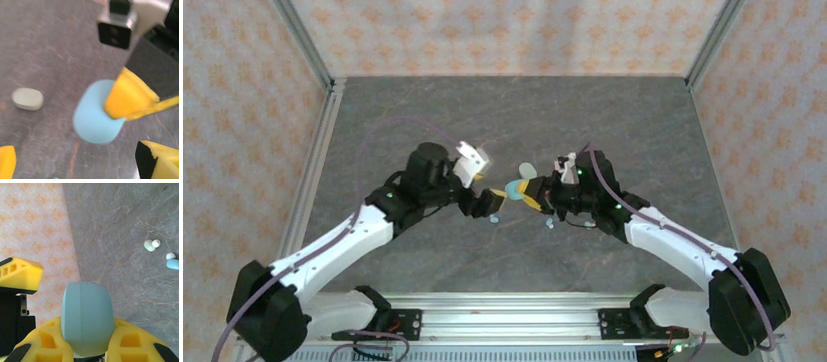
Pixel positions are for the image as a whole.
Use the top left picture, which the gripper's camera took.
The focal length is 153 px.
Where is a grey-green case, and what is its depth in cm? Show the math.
Location: (28, 99)
Opposite edges: (11, 96), (43, 101)
Apparent size = √((43 - 11)² + (101 - 96)²) = 32 px
Physical size ≈ 6.2 cm
Distance from the camera = focal length · physical size / apparent size = 153 · 6.2 / 32 = 29.6 cm
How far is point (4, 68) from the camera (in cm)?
36.4
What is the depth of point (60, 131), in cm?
29.7
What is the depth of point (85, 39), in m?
0.470
